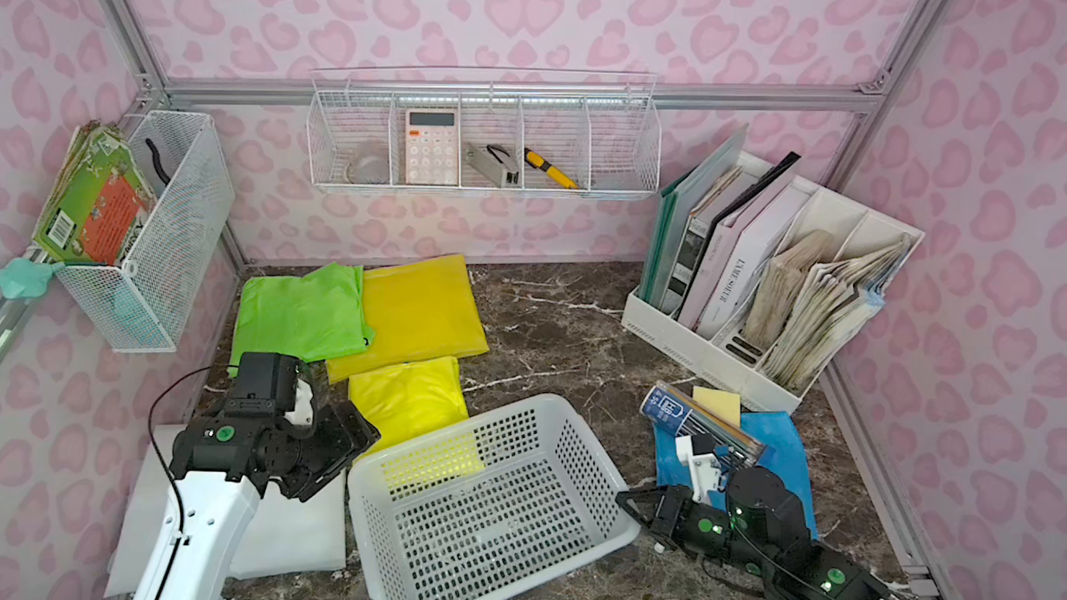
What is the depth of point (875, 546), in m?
0.855
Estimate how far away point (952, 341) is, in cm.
86.3
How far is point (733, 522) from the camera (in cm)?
62.2
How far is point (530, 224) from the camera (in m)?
1.199
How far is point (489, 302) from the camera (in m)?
1.167
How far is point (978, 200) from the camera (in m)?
0.816
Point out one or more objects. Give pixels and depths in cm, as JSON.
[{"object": "green folder", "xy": [678, 196], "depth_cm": 88.2}, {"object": "pink binder", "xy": [745, 244], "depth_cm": 90.3}, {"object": "white file organizer", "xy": [745, 256], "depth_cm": 90.7}]
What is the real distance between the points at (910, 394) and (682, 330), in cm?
37.4
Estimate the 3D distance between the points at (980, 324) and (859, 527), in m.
0.340
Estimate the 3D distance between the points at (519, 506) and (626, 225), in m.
0.629
